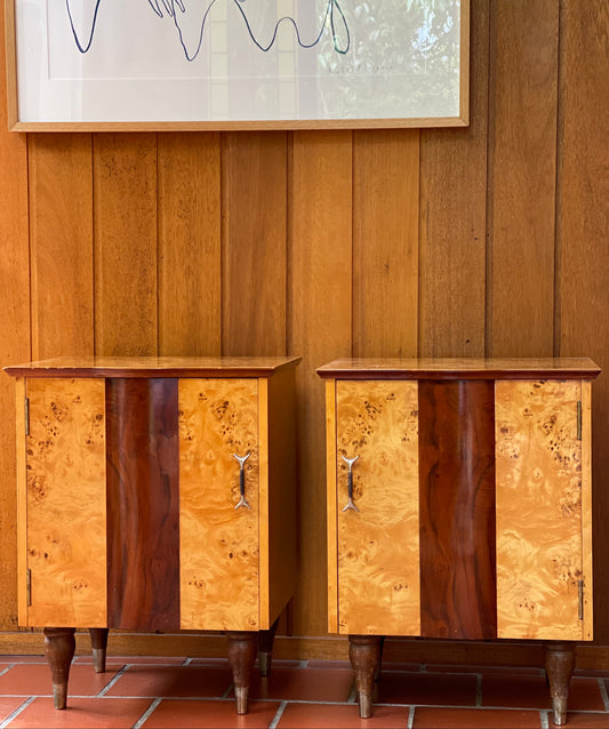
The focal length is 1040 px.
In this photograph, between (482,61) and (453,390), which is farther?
(482,61)

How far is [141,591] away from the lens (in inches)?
89.4

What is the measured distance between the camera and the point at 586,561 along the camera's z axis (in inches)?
84.6

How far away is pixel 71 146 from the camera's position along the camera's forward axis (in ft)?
8.91

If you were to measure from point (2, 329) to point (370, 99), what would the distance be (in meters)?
1.13

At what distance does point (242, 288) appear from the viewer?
2.69 metres

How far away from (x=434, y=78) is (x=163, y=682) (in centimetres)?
163

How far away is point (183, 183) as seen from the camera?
8.84 ft

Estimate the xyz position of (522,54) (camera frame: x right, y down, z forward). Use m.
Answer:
(0.54, -0.77, 2.56)

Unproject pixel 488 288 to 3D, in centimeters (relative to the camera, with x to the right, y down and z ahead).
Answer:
(46, -19, 262)

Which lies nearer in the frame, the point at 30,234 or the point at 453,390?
the point at 453,390

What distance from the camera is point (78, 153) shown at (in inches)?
107

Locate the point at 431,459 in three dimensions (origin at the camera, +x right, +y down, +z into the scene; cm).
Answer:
(27, 20, 219)

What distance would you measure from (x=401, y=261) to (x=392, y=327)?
0.56 ft

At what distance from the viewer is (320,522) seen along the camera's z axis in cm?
269

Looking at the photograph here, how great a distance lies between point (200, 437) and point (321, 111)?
35.8 inches

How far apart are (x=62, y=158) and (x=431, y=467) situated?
129 cm

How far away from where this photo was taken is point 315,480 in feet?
8.82

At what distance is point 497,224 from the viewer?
2602 mm

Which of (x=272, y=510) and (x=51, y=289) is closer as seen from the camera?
(x=272, y=510)

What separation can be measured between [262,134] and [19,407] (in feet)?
3.07
